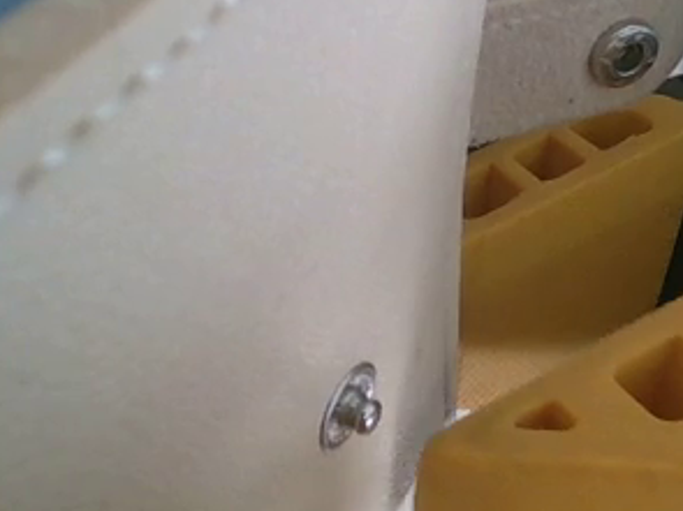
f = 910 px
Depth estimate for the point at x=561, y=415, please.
approximately 9.5 centimetres
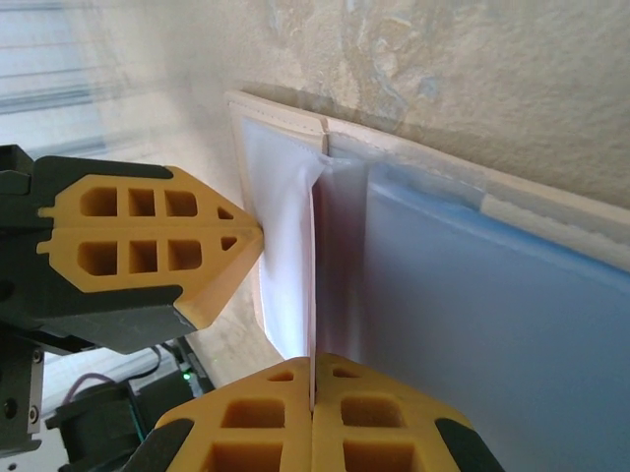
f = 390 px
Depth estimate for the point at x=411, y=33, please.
approximately 6.7 centimetres
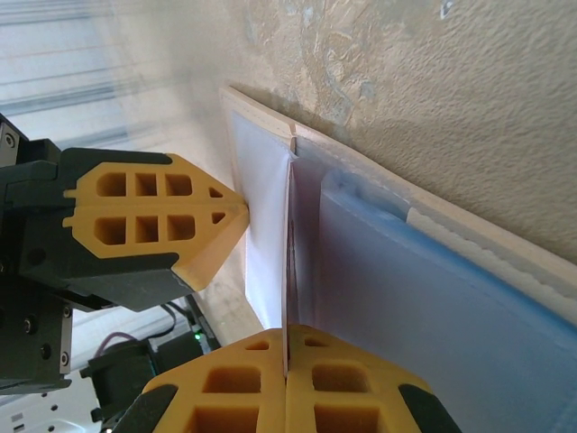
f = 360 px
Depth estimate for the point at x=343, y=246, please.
approximately 9.5 centimetres
